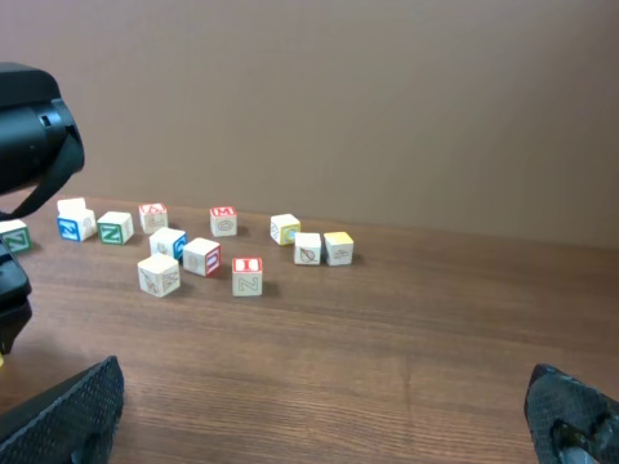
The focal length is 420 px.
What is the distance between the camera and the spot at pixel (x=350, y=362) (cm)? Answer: Somewhere near 36.6 centimetres.
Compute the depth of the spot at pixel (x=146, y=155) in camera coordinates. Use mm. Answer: Close to 627 millimetres.
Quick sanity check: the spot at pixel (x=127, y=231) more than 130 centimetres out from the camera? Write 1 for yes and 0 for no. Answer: 0
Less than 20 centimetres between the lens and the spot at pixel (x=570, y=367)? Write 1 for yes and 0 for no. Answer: 0
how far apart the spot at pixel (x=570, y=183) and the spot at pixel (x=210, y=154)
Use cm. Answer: I get 52.4 centimetres.
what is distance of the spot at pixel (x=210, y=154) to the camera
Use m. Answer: It's 0.617 metres away.
